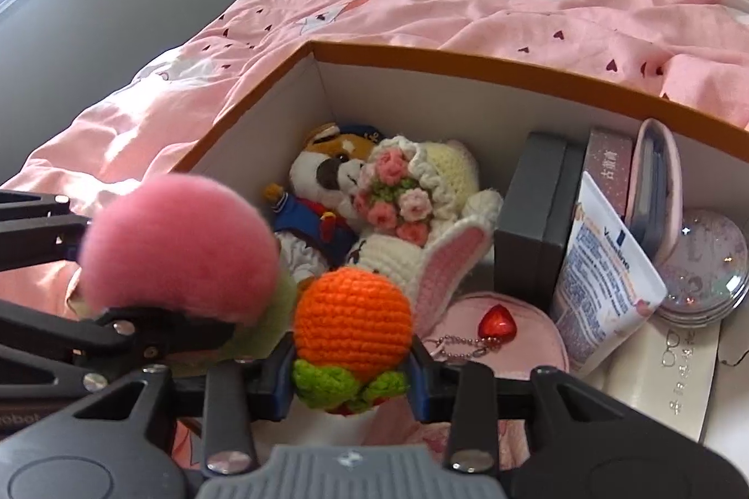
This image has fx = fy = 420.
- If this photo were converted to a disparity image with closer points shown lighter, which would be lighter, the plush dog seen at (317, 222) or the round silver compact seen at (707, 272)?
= the round silver compact
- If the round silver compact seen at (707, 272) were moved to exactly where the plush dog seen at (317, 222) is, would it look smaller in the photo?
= yes
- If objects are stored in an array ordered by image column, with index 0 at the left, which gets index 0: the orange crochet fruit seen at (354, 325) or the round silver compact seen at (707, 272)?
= the orange crochet fruit
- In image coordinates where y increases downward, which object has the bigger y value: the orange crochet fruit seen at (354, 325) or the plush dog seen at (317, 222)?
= the orange crochet fruit
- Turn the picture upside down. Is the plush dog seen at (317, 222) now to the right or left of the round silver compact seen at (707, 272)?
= right
